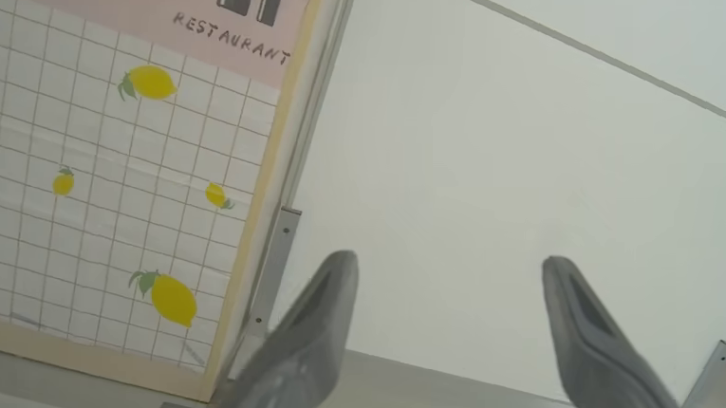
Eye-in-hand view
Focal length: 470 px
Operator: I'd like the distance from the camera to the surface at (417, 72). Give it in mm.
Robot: 939mm
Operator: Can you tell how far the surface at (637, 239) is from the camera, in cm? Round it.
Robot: 102cm
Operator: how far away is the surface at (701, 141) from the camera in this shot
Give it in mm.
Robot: 953mm
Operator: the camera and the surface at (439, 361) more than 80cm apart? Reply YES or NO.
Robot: YES
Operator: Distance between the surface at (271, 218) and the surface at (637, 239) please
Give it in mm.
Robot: 819mm
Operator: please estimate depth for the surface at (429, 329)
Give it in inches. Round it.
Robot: 43in
